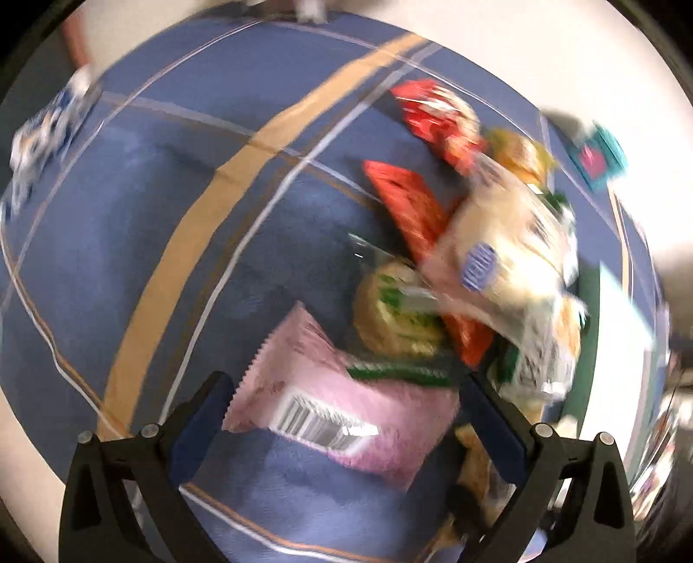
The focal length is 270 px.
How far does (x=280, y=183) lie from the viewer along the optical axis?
0.430 feet

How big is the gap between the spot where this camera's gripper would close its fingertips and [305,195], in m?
0.090

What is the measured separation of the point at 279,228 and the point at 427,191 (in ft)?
0.268

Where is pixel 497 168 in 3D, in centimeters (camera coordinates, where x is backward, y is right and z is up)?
(-10.4, 7.5, 6.3)

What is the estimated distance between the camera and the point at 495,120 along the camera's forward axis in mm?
197

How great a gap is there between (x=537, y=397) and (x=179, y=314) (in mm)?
173

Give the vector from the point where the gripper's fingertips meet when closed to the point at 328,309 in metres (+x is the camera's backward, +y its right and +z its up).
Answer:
(0.010, -0.007, 0.029)

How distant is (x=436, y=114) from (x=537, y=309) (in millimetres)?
146

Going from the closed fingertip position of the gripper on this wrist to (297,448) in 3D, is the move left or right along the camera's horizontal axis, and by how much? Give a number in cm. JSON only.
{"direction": "left", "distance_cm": 2.1}

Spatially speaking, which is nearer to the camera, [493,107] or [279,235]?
[279,235]

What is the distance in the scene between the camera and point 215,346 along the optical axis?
107 mm

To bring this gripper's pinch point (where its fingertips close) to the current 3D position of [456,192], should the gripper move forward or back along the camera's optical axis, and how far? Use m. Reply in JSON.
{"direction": "forward", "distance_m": 0.024}

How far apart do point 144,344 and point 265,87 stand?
192 mm

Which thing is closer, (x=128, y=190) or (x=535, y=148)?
(x=128, y=190)

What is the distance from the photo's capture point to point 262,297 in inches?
4.56

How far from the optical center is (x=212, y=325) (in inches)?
4.27

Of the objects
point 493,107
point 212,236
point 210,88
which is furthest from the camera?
point 493,107

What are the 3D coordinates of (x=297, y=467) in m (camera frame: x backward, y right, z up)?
(-0.102, -0.021, -0.077)

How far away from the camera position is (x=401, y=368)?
0.365ft

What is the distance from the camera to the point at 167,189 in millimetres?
117

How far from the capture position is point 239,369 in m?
0.107

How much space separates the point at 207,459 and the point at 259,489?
0.028m

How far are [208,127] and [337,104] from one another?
9.2cm

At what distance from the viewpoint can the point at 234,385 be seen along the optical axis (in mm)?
105

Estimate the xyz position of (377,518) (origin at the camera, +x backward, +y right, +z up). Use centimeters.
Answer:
(-10.2, 1.7, -11.4)

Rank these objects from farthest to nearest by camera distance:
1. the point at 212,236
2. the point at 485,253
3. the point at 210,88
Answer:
the point at 210,88
the point at 212,236
the point at 485,253

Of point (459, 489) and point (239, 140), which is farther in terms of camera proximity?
point (239, 140)
